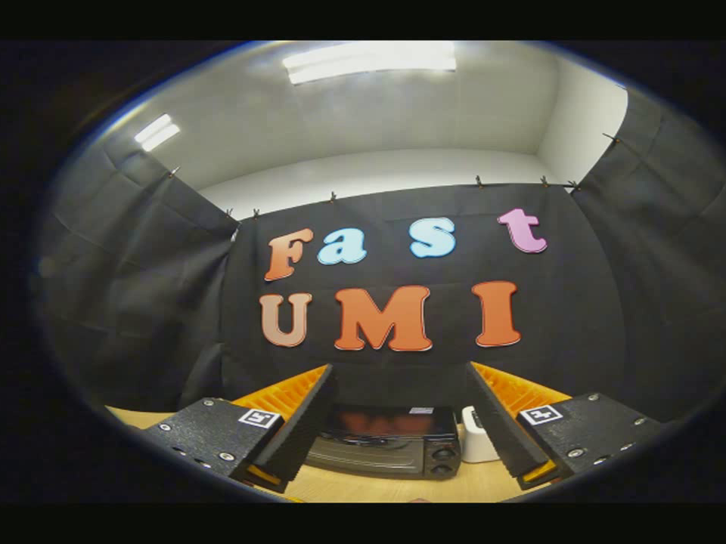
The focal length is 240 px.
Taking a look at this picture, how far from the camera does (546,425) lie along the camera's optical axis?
4.8 cm

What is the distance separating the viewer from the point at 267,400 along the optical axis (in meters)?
0.095

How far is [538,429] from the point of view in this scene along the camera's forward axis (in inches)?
1.89

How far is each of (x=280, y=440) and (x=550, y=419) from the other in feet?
0.321

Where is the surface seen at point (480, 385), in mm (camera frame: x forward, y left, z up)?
(101, -58, -68)

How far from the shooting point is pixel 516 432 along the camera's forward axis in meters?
0.054

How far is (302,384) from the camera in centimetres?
11.8

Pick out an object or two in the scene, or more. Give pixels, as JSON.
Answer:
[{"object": "smooth light wood-look table", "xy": [394, 488]}, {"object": "toaster oven", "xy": [386, 446]}, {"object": "black cloth wall", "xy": [137, 302]}]

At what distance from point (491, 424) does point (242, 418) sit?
108 mm

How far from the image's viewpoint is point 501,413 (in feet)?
0.233

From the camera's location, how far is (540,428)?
0.158ft

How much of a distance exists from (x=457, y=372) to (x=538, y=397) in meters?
0.845

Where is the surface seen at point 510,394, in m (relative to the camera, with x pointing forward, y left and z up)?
(0.086, -0.068, -0.068)

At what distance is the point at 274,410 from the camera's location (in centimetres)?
8.7
